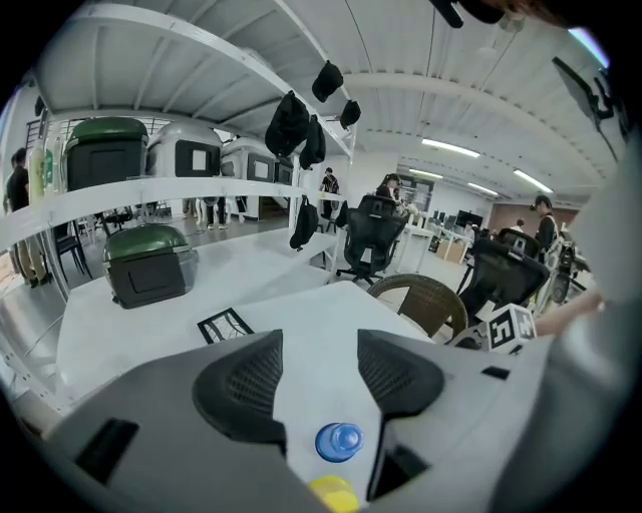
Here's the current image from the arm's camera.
Tell me: pixel [440, 149] or pixel [270, 387], which is nearer the camera?
pixel [270, 387]
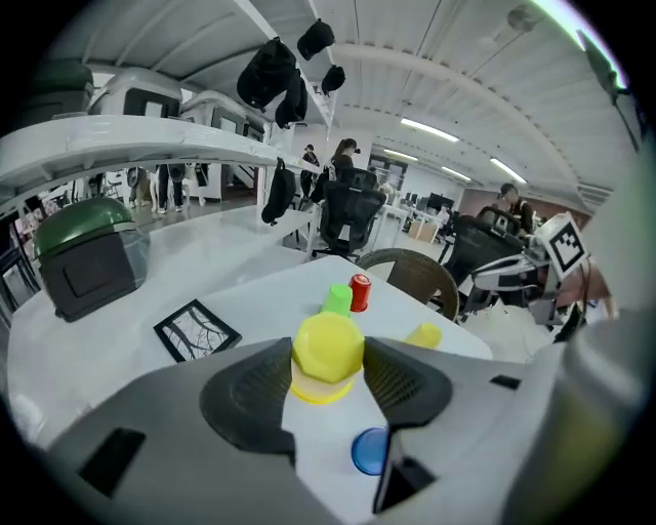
Tell me: pixel [199, 194] or pixel [352, 184], which is nearer the camera?
pixel [352, 184]
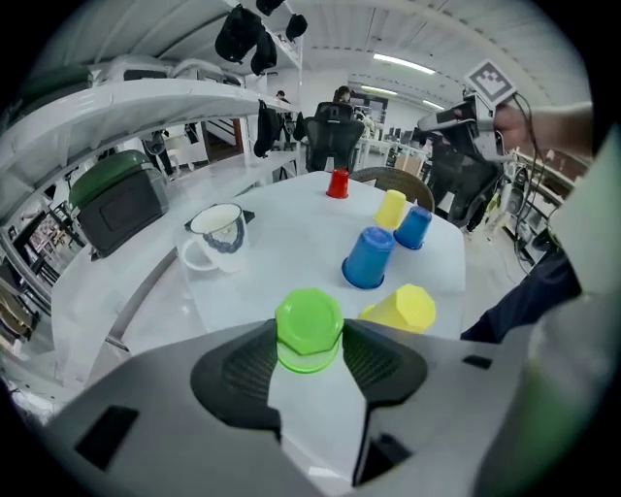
Tell me: pixel [221, 276] or pixel [302, 138], which is nearer the camera?
pixel [221, 276]
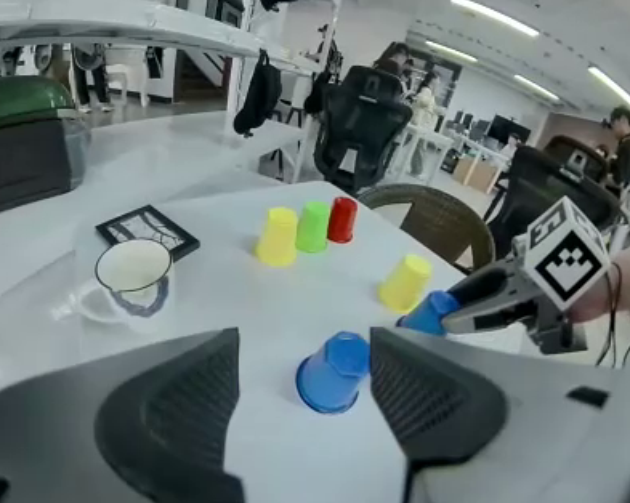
Tell me: pixel [172, 148] or pixel [326, 180], which is nearer the camera?
pixel [172, 148]
